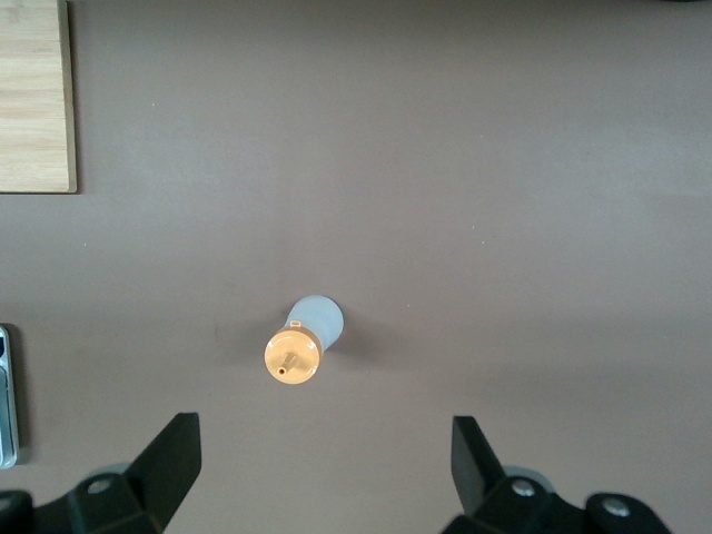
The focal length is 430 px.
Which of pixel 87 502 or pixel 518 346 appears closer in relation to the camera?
pixel 87 502

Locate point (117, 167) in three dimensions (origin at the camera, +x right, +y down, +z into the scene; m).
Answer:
(-0.314, -0.132, 0.556)

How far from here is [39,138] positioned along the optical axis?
0.54m

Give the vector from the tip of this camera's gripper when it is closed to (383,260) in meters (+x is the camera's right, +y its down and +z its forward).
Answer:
(0.042, -0.070, 0.387)

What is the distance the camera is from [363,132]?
1.758 feet

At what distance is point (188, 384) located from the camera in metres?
0.58

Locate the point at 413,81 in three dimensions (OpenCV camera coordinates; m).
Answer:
(0.067, -0.230, 0.526)

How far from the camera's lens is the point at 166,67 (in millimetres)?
540

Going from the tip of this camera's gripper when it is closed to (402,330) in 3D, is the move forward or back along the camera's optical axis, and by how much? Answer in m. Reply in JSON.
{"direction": "forward", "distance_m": 0.395}

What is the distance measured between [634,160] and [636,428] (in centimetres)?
34.4

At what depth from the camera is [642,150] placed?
521 millimetres

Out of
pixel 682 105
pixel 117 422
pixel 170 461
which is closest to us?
pixel 170 461

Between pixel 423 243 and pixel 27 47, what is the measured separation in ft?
1.80

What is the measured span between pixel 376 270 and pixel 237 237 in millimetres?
185

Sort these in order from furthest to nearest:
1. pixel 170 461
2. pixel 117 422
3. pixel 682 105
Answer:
pixel 117 422 > pixel 682 105 > pixel 170 461

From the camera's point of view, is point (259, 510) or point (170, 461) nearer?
point (170, 461)

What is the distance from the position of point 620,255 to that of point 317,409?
0.44 m

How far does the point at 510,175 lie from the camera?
1.745 feet

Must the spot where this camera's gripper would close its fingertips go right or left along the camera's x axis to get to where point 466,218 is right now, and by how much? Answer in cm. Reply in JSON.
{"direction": "right", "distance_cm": 14.6}

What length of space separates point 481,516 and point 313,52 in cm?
54.9

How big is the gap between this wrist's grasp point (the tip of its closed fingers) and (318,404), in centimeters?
43.1

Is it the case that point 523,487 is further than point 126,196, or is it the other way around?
point 126,196

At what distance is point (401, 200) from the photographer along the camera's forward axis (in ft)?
1.78

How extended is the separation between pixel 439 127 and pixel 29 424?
27.20 inches

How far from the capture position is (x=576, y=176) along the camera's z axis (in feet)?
1.73

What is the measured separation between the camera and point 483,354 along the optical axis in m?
0.56

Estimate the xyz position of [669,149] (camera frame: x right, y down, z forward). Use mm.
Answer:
(378, -145, 519)
